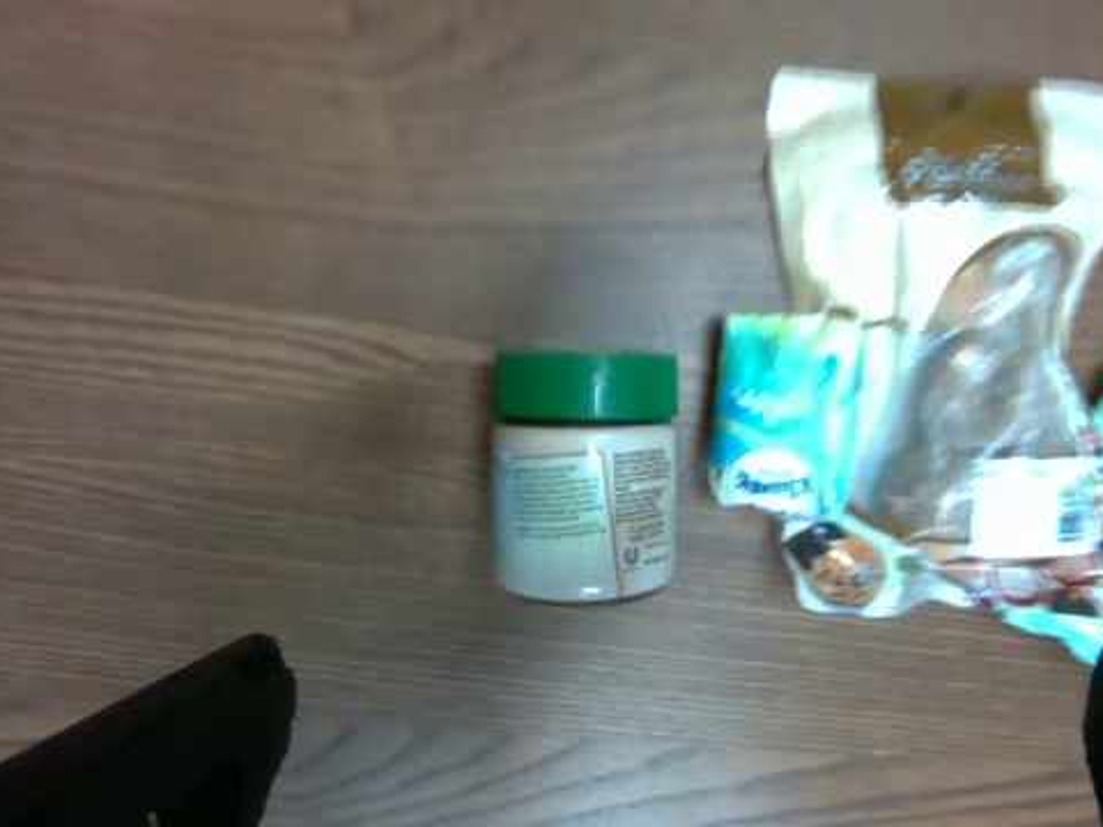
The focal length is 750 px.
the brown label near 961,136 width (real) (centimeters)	6.6
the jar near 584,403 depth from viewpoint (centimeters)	24.7
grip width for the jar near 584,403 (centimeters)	6.1
